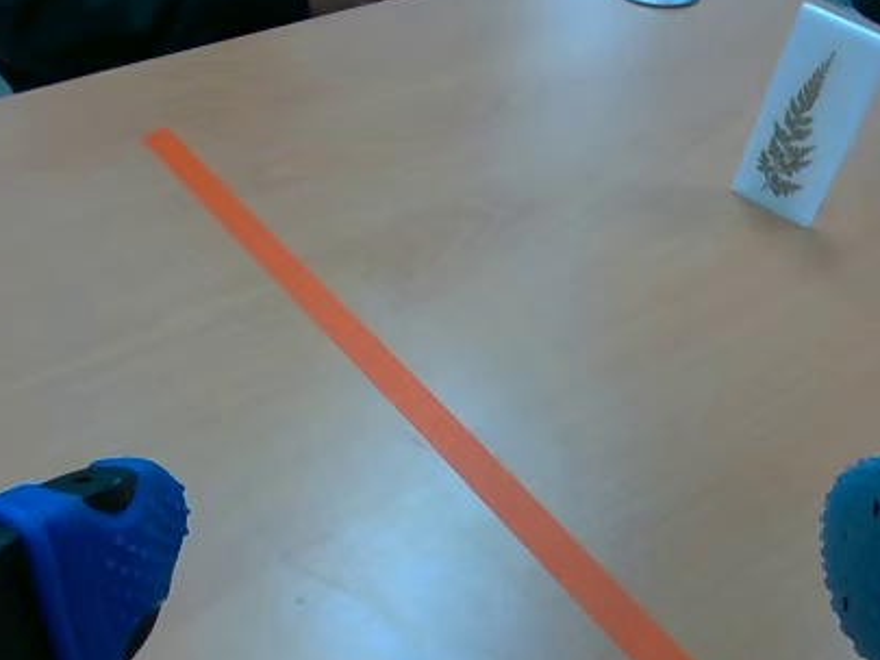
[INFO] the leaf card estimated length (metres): 0.115
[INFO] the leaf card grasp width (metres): 0.056
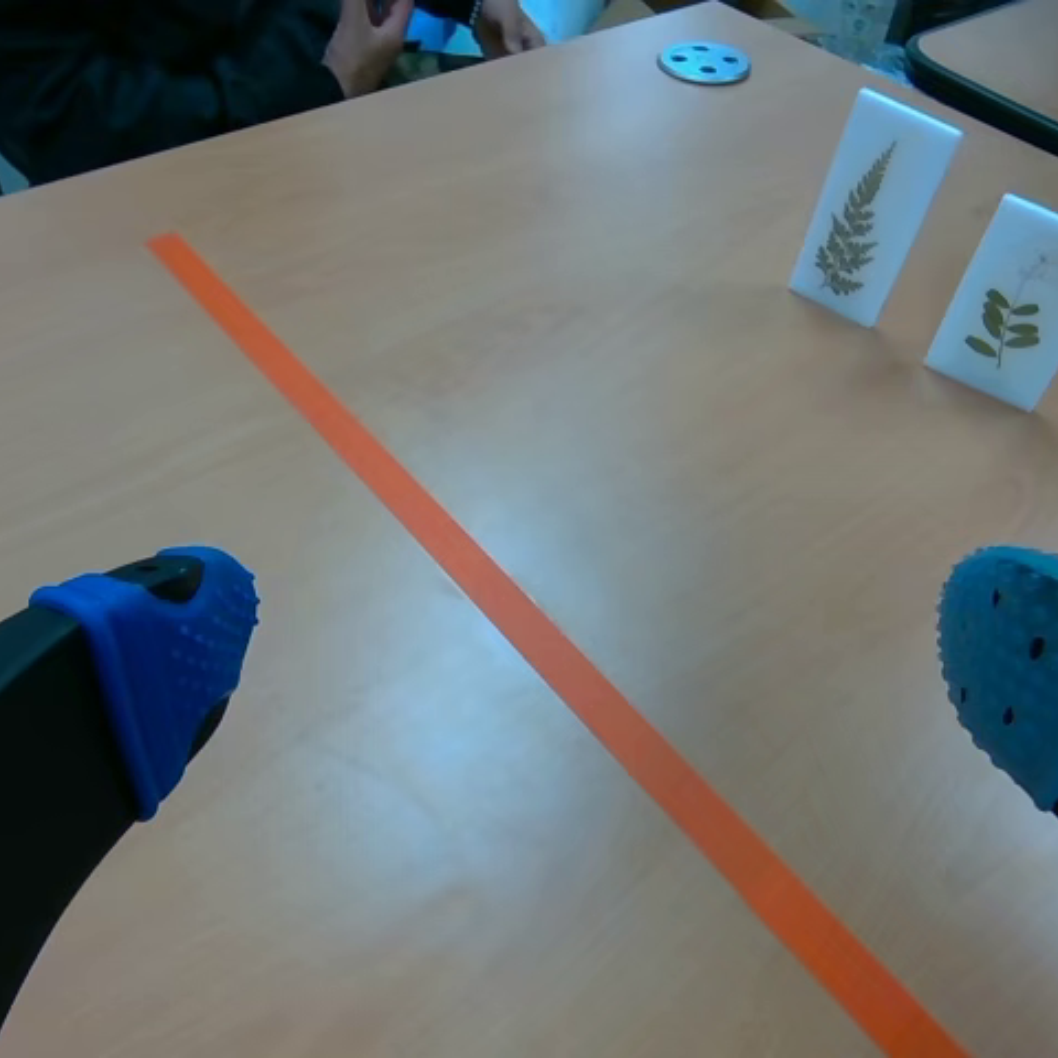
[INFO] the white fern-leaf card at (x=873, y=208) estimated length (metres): 0.111
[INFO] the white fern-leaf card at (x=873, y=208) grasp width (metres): 0.055
